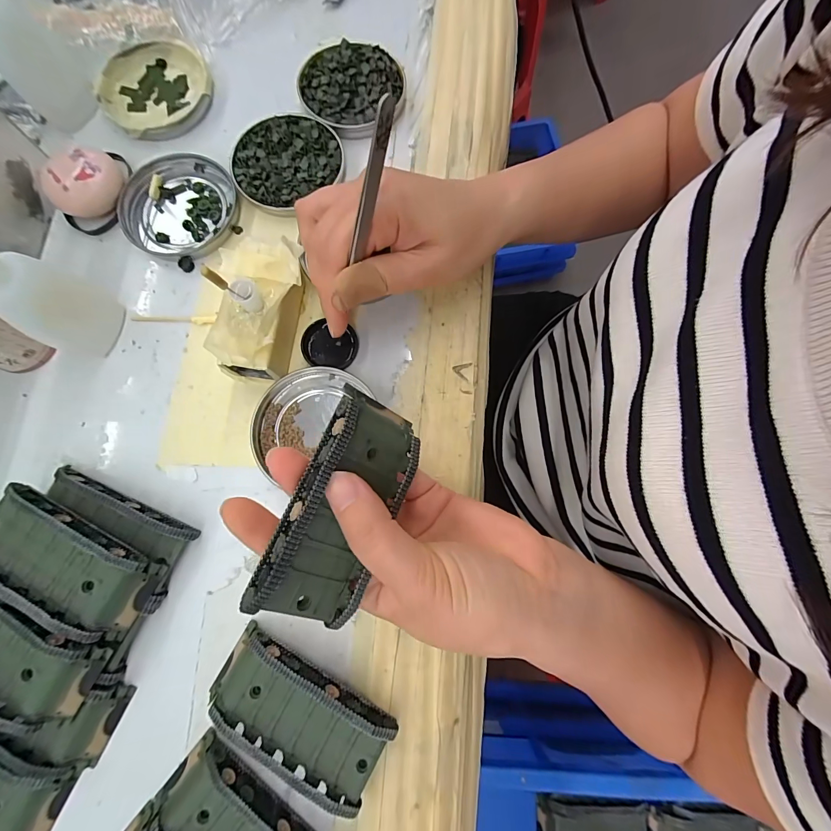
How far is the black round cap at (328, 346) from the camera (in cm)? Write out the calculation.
Edges: (300, 344), (359, 344)
Physical size ≈ 3.9 cm
Size in the image = 359 - 300 = 59 px
Focal length ≈ 370 px
Distance from the camera = focal length * physical size / size in the image = 370 * 3.9 / 59 = 24.5 cm
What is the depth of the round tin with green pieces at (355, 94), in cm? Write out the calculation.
Edges: (296, 88), (405, 88)
Physical size ≈ 8.2 cm
Size in the image = 405 - 296 = 109 px
Distance from the camera = focal length * physical size / size in the image = 370 * 8.2 / 109 = 27.8 cm
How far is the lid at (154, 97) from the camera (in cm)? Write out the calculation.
Edges: (96, 90), (213, 90)
Physical size ≈ 8.8 cm
Size in the image = 213 - 96 = 117 px
Distance from the camera = focal length * physical size / size in the image = 370 * 8.8 / 117 = 27.8 cm
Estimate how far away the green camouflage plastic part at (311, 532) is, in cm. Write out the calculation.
Edges: (360, 391), (252, 615)
Physical size ≈ 10.8 cm
Size in the image = sqrt((360 - 252)^2 + (615 - 391)^2) = 249 px
Distance from the camera = focal length * physical size / size in the image = 370 * 10.8 / 249 = 16.0 cm
